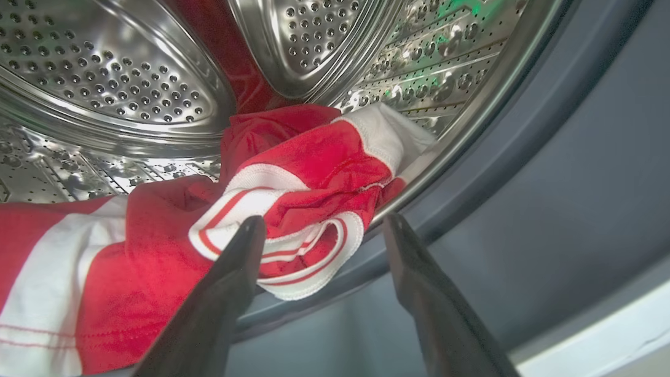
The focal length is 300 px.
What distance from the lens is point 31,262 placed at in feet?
0.44

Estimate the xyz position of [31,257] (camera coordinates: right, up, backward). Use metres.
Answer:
(-0.146, -0.034, -0.135)

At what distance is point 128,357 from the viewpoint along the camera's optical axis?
13.6cm

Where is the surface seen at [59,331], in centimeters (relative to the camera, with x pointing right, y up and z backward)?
(-12.0, -6.3, -12.4)

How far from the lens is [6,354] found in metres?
0.11

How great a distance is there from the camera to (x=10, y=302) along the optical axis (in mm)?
118

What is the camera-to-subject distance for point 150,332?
13.7 centimetres

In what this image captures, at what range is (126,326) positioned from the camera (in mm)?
136

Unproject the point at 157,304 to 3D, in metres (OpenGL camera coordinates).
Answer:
(-0.083, -0.054, -0.138)

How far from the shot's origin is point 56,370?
12.1 centimetres

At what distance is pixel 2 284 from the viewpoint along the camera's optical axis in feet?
0.40

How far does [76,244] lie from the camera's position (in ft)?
0.47
